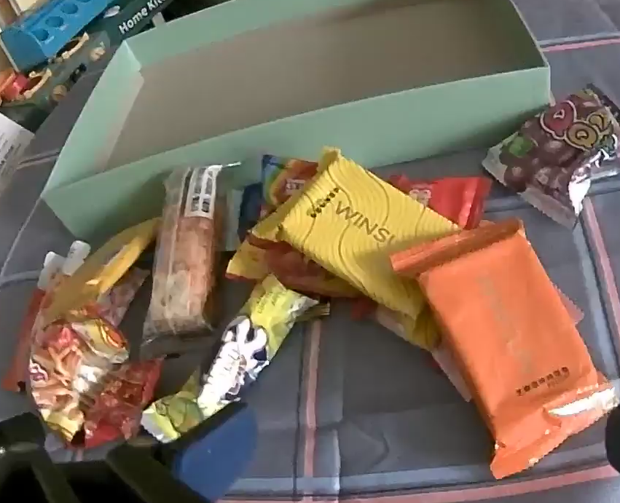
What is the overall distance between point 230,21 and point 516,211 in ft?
1.199

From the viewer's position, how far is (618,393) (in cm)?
22.1

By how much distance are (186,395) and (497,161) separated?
0.230 metres

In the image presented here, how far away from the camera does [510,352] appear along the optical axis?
224mm

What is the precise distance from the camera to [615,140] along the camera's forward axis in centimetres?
27.1

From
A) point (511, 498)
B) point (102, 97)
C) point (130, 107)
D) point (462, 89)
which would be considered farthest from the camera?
point (130, 107)

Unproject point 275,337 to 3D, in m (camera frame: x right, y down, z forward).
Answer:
(-0.020, 0.046, 0.295)

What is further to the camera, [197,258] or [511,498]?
[197,258]

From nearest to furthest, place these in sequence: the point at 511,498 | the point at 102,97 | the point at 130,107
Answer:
the point at 511,498
the point at 102,97
the point at 130,107

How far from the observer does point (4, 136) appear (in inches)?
27.96

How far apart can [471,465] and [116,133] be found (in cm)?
44.5

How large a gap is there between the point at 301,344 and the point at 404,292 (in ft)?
0.237

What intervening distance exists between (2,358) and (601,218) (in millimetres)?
444

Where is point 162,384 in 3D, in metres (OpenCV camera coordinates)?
(-0.091, 0.077, 0.311)

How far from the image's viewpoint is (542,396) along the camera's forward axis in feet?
0.702

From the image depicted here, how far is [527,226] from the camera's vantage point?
0.985ft

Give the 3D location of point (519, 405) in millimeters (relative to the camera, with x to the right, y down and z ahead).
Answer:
(88, 67, 214)

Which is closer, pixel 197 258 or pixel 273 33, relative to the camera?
pixel 197 258

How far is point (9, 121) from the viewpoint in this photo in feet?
2.388

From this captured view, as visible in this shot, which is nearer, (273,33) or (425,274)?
(425,274)

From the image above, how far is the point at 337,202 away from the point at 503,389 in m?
0.130

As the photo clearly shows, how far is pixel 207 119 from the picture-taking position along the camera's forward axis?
47.3cm

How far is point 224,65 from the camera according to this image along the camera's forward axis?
530mm
